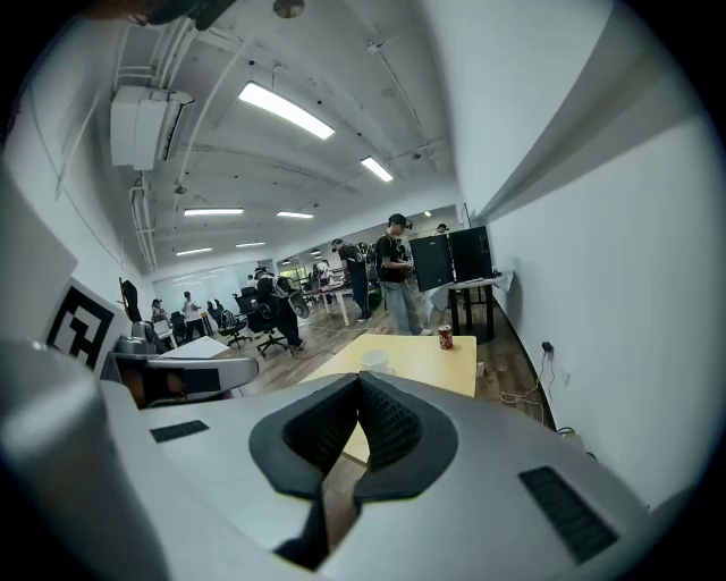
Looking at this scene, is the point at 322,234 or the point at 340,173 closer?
the point at 340,173

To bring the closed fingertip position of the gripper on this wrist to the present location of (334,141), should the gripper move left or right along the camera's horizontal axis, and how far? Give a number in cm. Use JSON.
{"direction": "left", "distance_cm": 48.5}

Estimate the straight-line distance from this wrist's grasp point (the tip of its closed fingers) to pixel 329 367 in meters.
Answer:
0.687

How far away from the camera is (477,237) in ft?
4.369

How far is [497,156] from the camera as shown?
807 millimetres

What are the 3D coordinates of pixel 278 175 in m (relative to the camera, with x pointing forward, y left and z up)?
(3.216, 1.855, 2.487)

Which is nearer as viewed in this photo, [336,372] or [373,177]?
[336,372]

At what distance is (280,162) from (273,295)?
8.315 ft

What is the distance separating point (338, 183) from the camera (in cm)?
414.3

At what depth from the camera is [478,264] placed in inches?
54.21

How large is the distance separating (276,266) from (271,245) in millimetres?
740

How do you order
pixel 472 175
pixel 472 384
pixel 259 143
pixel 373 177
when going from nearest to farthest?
pixel 472 384 → pixel 472 175 → pixel 259 143 → pixel 373 177

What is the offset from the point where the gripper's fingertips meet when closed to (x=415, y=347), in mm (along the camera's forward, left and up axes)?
(587, -240, -212)

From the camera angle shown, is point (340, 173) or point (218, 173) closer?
point (218, 173)

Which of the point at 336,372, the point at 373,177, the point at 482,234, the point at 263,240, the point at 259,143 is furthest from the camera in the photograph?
the point at 263,240

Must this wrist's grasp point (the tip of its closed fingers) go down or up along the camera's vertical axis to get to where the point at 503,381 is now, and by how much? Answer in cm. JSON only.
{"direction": "down", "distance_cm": 70.1}

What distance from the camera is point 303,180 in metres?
3.742

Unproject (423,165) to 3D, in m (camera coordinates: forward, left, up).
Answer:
(3.540, -1.523, 2.971)

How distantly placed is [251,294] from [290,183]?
9.393 feet

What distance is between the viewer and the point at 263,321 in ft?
8.550

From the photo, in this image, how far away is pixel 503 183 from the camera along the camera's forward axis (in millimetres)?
865

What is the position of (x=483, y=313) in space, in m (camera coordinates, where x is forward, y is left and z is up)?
(2.214, -1.820, -0.408)

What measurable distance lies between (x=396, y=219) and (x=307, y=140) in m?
2.242

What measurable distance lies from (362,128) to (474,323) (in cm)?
342.5

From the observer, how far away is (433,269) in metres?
1.445

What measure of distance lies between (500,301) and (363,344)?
2.368 m

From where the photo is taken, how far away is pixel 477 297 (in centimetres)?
278.8
